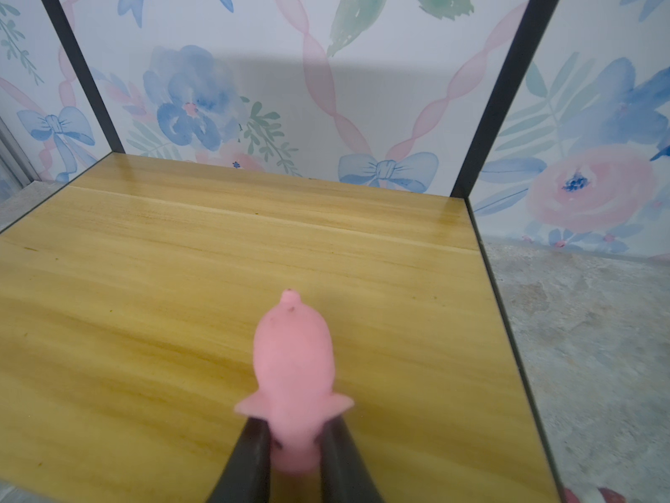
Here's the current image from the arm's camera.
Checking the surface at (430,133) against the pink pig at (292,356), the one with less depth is the pink pig at (292,356).
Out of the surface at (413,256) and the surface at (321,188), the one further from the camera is the surface at (321,188).
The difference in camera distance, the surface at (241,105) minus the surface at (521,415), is 275 millimetres.
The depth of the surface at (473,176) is 207 millimetres.
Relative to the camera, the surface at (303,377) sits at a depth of 83 millimetres.
